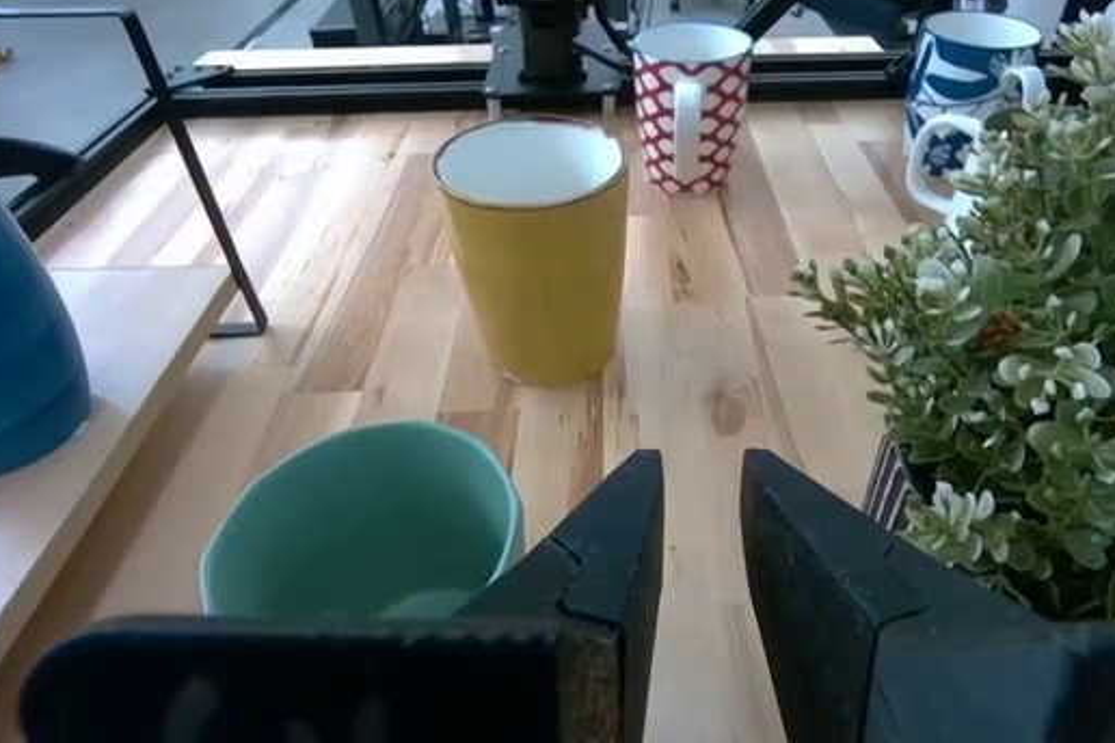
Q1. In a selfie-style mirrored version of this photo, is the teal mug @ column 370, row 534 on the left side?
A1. No.

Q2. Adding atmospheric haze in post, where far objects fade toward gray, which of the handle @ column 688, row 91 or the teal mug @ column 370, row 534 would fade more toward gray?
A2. The handle.

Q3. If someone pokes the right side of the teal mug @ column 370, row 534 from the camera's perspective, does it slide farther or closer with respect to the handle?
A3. Farther.

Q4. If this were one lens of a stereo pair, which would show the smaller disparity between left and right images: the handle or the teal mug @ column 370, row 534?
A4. The handle.

